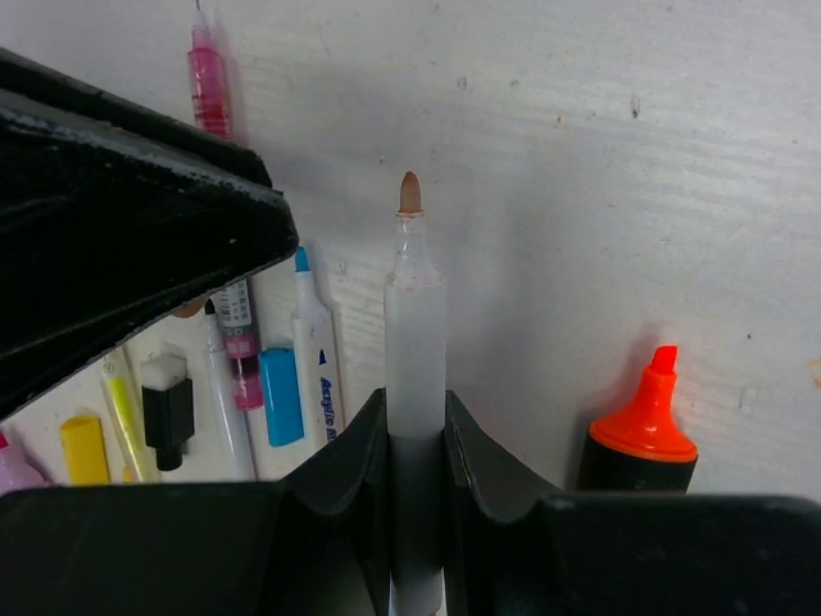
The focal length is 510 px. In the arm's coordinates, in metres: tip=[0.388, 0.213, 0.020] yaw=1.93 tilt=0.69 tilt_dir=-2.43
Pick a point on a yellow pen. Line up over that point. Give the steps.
Yellow pen: at (121, 394)
Going straight down, the gripper lands at: (420, 371)
Gap right in the image ≈ -0.110 m
Gap up in the image ≈ -0.017 m
Image right, in the arm's axes = (cos(yaw), sin(yaw)) = (cos(1.93), sin(1.93)) = (-0.352, 0.936)
Image up, in the arm's axes = (-sin(yaw), cos(yaw)) = (-0.936, -0.352)
Move = gap right × image right + gap up × image up = -0.110 × (-0.352, 0.936) + (-0.017) × (-0.936, -0.352) = (0.055, -0.097) m
Target = tip + move = (0.388, 0.213) + (0.055, -0.097) = (0.443, 0.116) m
Length of the move = √(0.055² + (-0.097)²) = 0.112 m
Lined up to begin with (within 0.02 m)? 0.112 ≥ 0.02, so no
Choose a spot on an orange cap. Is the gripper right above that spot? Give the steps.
Orange cap: at (643, 430)
Going straight down, the gripper lands at: (420, 371)
Gap right in the image ≈ 0.063 m
Gap up in the image ≈ -0.006 m
Image right, in the arm's axes = (cos(yaw), sin(yaw)) = (cos(1.93), sin(1.93)) = (-0.352, 0.936)
Image up, in the arm's axes = (-sin(yaw), cos(yaw)) = (-0.936, -0.352)
Move = gap right × image right + gap up × image up = 0.063 × (-0.352, 0.936) + (-0.006) × (-0.936, -0.352) = (-0.017, 0.061) m
Target = tip + move = (0.388, 0.213) + (-0.017, 0.061) = (0.371, 0.274) m
Length of the move = √((-0.017)² + 0.061²) = 0.063 m
Lined up (within 0.02 m)? 0.063 ≥ 0.02, so no
